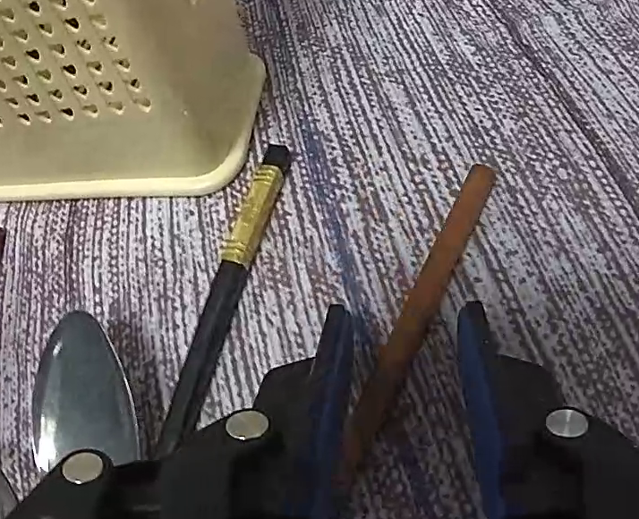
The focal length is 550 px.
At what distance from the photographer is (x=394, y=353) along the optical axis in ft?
0.424

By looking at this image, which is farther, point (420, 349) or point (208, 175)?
point (208, 175)

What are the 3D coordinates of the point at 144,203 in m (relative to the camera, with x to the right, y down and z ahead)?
(-0.056, -0.016, 0.169)

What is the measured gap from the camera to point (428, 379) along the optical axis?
0.125 m

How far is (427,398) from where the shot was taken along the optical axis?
0.123 metres

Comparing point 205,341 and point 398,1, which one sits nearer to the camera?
point 205,341

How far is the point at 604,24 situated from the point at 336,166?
117 mm

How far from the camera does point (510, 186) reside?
146 mm

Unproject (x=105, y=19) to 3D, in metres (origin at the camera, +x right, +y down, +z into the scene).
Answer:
(-0.052, -0.054, 0.114)

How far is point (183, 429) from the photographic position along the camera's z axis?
0.418 feet

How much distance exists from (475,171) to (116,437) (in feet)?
0.387

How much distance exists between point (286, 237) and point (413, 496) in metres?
0.076

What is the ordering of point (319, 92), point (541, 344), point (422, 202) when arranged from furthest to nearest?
1. point (319, 92)
2. point (422, 202)
3. point (541, 344)

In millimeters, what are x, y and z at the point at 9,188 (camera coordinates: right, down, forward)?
(-116, -22, 180)

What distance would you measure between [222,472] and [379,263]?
0.079m

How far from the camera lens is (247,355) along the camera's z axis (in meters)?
0.137

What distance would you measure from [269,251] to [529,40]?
117 millimetres

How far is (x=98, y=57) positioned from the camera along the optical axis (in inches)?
4.84

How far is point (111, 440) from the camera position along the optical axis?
0.387 feet

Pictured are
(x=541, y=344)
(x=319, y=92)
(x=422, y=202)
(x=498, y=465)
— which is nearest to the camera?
(x=498, y=465)

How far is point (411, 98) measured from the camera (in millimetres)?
169

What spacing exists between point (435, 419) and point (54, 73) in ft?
0.421

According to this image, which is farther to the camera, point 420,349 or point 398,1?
point 398,1
